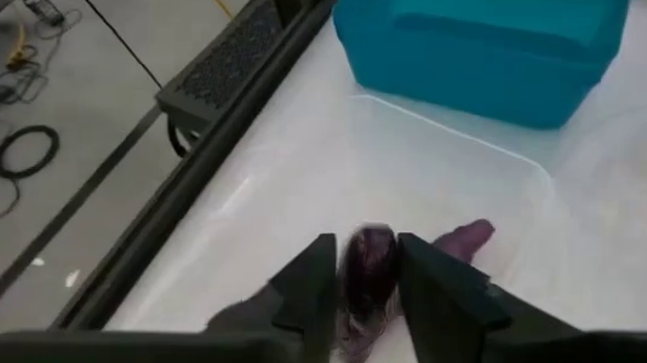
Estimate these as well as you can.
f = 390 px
Question: Does the spot at pixel <595, 328> or the spot at pixel <64, 101> sit farther from the camera?
Answer: The spot at pixel <64, 101>.

Question: which one closer to camera, the spot at pixel <607, 191> or the spot at pixel <154, 40>?
Answer: The spot at pixel <607, 191>.

Question: Let me check the distance from the spot at pixel <154, 40> to the spot at pixel <607, 191>.
Answer: ~216 cm.

Question: Along the viewing direction, how far away is the spot at pixel <361, 109>?
Answer: ~32 cm.

Question: Depth to the spot at pixel <267, 246>, please.
Answer: ~26 cm.

Question: From this vantage point, how far off is the spot at pixel <625, 255>?
Answer: ~22 cm.

Question: What distance is there between the spot at pixel <595, 328> and the spot at pixel <625, 255>?
Answer: ~5 cm.

